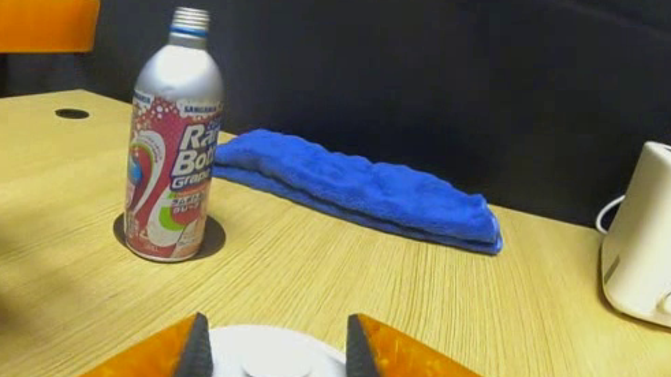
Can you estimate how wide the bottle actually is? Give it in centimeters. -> 6.1cm wide.
